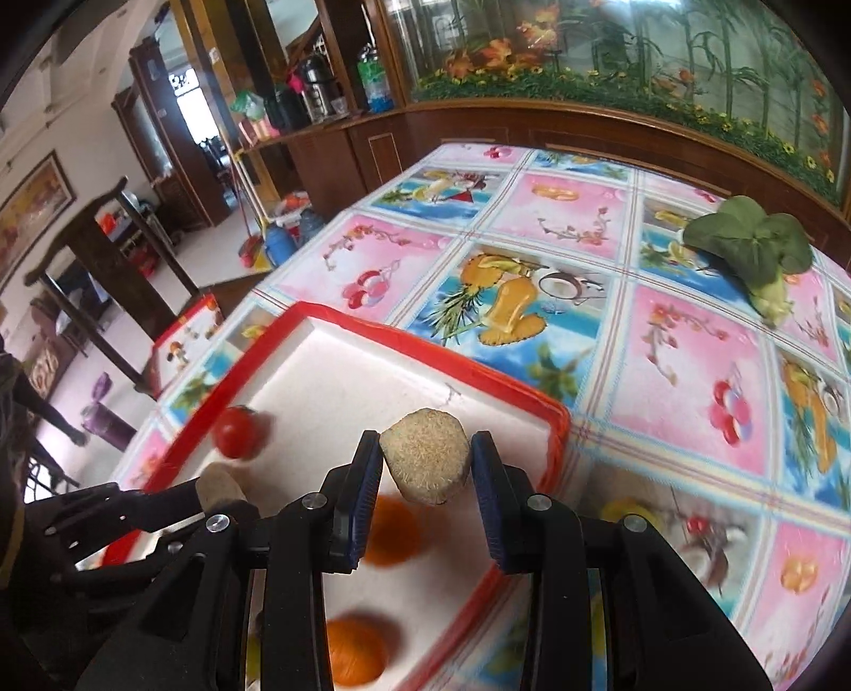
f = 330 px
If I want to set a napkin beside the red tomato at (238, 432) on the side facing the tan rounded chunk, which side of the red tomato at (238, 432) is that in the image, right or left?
right

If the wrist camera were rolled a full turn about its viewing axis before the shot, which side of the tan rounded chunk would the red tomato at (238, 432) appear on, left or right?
left

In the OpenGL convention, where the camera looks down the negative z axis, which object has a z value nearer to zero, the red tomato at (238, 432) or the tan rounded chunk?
the tan rounded chunk

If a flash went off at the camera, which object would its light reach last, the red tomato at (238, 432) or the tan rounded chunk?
the red tomato

